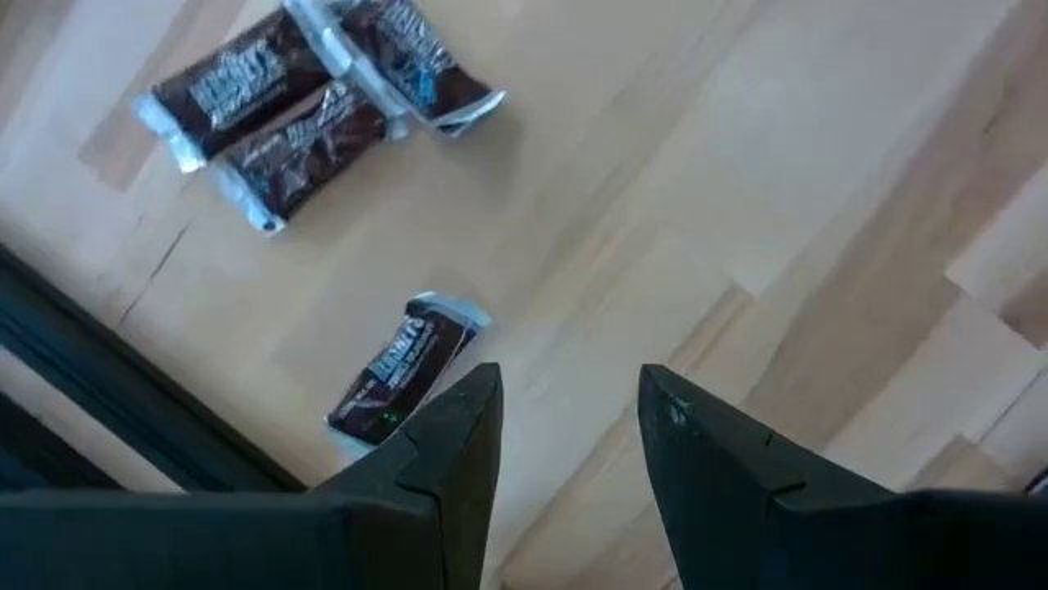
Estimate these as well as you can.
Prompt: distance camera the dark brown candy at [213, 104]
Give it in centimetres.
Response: Around 19.7 centimetres.

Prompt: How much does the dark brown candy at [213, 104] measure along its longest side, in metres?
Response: Around 0.067 metres long.

